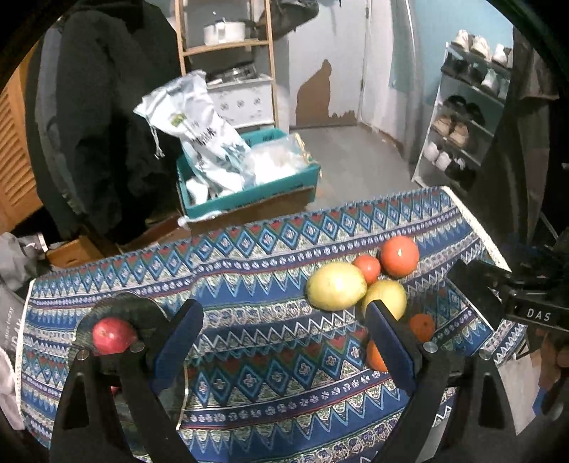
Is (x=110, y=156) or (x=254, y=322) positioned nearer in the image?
(x=254, y=322)

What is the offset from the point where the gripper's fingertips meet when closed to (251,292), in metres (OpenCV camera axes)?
(-0.043, 0.037, 0.164)

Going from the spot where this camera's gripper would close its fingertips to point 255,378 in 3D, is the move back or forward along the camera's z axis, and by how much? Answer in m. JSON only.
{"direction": "forward", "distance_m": 0.084}

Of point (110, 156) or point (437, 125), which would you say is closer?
point (110, 156)

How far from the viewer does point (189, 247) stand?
34.6 cm

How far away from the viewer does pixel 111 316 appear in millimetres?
237

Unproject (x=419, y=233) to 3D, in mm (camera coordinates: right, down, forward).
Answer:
(275, -13, 378)

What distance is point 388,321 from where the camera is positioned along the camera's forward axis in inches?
3.34

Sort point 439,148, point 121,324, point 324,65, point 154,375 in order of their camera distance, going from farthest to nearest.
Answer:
point 324,65 → point 439,148 → point 121,324 → point 154,375

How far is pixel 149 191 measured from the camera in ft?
1.79

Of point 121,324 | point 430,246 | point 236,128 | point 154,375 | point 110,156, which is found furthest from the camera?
point 236,128

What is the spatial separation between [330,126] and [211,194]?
4.788ft

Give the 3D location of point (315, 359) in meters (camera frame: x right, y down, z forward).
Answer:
(0.042, 0.149, 0.244)

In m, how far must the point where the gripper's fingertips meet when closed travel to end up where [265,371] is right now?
0.15

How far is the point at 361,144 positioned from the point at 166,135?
134.0cm

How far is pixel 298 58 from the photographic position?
1.11 metres

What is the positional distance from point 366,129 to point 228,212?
1.62m

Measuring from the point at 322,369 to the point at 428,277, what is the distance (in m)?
0.24

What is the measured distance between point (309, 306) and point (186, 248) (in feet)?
0.73

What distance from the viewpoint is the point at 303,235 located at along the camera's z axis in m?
0.35

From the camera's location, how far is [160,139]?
436 mm

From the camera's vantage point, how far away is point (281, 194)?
528 millimetres

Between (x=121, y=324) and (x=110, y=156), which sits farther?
(x=110, y=156)

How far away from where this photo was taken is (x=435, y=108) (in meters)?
0.74

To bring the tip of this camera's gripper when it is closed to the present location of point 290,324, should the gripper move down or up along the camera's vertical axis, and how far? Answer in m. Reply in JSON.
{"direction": "down", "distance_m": 0.076}

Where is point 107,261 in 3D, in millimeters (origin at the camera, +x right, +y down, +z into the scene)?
(-341, 40, 322)

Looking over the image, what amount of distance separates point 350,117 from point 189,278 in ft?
6.03
